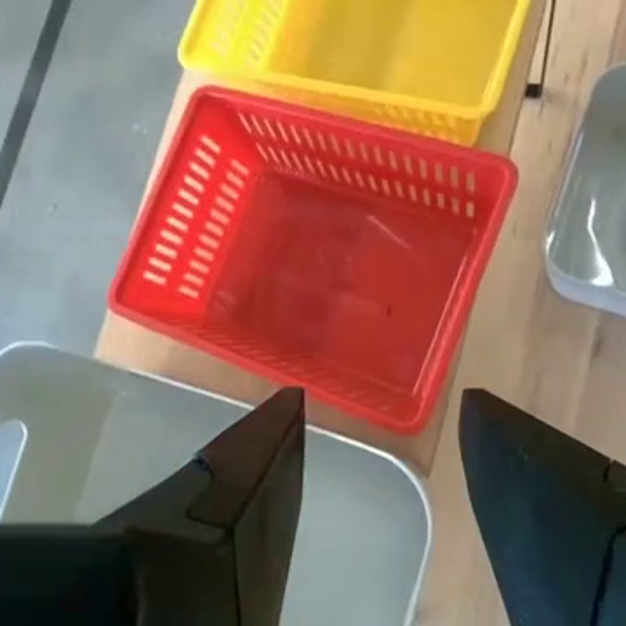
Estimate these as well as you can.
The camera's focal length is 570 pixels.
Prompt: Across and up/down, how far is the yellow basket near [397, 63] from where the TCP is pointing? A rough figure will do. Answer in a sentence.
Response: The offset is 20 mm right and 82 mm up.

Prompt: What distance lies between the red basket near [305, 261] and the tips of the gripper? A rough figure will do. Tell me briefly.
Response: My estimate: 197 mm.

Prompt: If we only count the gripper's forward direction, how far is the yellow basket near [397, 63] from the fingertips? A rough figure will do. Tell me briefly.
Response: About 243 mm, forward only.

